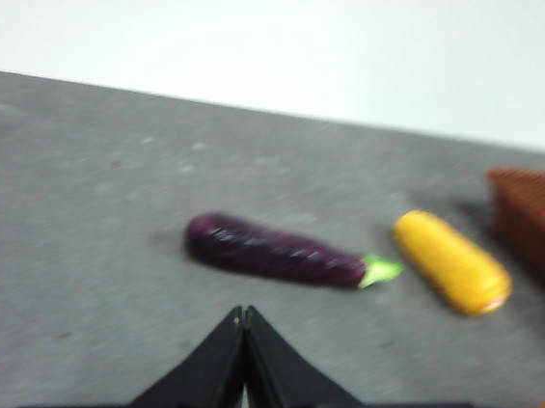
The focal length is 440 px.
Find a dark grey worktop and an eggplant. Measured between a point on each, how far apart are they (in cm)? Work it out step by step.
Dark grey worktop: at (54, 242), depth ≈ 34.0 cm
Eggplant: at (272, 251), depth ≈ 34.3 cm
Gap in the image plane ≈ 16.9 cm
Depth gap = 34.3 - 34.0 = 0.3 cm
Total distance = sqrt(gap in the image plane^2 + depth gap^2) = sqrt(16.9^2 + 0.3^2) = 16.9 cm
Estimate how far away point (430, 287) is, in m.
0.389
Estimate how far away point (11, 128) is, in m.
0.496
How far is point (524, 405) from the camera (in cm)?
29.2
